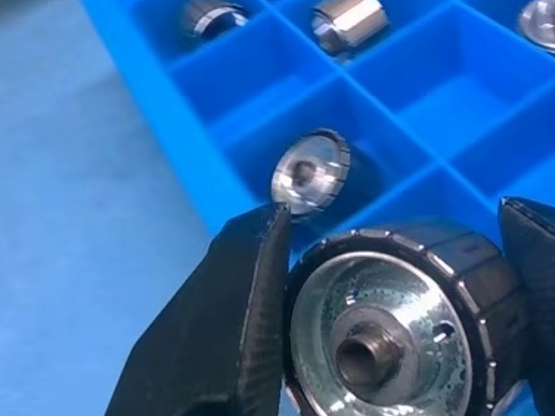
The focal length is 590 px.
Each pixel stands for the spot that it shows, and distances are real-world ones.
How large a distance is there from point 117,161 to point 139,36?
2.66 inches

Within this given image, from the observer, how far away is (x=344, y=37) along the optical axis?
220mm

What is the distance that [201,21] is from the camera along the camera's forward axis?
9.94 inches

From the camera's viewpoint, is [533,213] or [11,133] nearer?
[533,213]

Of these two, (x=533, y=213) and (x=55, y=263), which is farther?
(x=55, y=263)

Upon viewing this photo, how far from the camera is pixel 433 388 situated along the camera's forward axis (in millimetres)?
86

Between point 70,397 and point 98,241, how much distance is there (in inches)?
2.53

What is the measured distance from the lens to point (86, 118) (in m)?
0.298

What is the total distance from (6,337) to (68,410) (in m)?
0.048

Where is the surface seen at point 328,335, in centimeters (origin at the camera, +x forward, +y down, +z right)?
(9.5, 2.1, 0.8)

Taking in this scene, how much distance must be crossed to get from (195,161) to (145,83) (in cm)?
5.0

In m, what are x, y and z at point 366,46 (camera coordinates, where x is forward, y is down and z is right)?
(0.226, -0.064, 0.035)

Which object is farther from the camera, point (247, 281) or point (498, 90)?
point (498, 90)

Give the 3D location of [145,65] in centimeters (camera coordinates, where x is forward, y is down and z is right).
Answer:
(21.3, -5.2, -4.8)

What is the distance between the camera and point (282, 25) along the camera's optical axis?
23.2 centimetres

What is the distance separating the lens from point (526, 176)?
18.3cm

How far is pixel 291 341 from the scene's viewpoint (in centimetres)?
9.8

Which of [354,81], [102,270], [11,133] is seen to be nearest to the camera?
[354,81]

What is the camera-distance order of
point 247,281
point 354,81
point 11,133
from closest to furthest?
point 247,281 → point 354,81 → point 11,133

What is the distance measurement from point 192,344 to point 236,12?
207mm

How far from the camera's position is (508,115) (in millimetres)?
168

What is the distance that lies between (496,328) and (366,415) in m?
0.026

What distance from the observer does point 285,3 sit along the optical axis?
234mm
